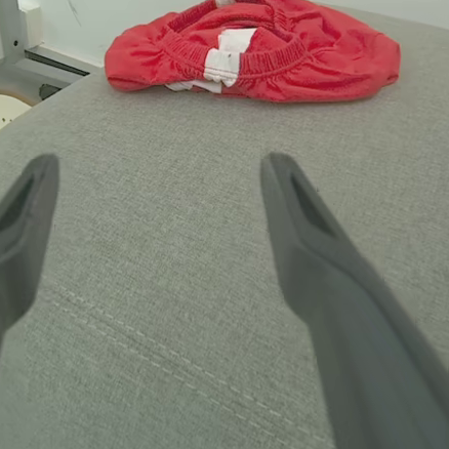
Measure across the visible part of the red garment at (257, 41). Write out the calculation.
Physical size ≈ 22.2 cm
Opposite edges: (124, 32), (399, 51)
Size in pixels = sqrt((399 - 124)^2 + (51 - 32)^2) = 276 px
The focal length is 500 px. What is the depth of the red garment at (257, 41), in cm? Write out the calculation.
Depth = focal length * physical size / size in pixels = 500 * 22.2 / 276 = 40.2 cm
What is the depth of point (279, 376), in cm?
21.8
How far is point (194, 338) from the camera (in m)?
0.235
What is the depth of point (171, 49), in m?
0.378
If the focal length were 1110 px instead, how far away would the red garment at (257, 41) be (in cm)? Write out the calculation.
Depth = focal length * physical size / size in pixels = 1110 * 22.2 / 276 = 89.3 cm
